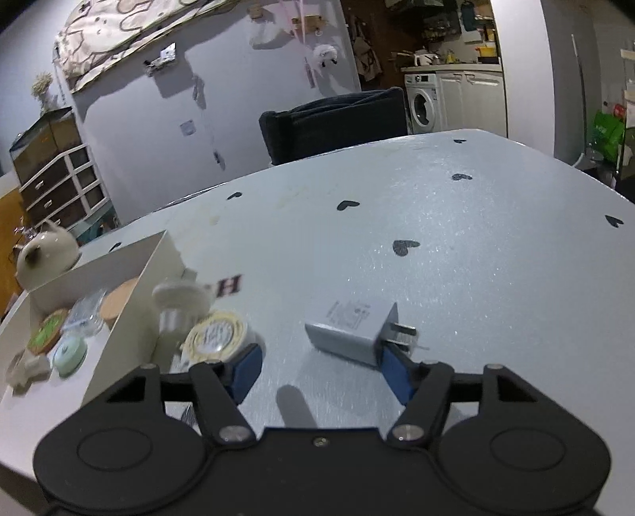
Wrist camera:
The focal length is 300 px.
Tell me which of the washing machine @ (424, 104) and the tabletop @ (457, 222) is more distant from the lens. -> washing machine
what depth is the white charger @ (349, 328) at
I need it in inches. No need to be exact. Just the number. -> 6
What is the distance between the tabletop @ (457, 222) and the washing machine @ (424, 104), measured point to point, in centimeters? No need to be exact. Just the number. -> 278
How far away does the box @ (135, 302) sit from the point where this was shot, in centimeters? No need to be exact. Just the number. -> 20
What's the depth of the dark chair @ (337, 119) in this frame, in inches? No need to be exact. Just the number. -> 25
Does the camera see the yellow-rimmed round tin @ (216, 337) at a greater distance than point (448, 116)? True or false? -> False.
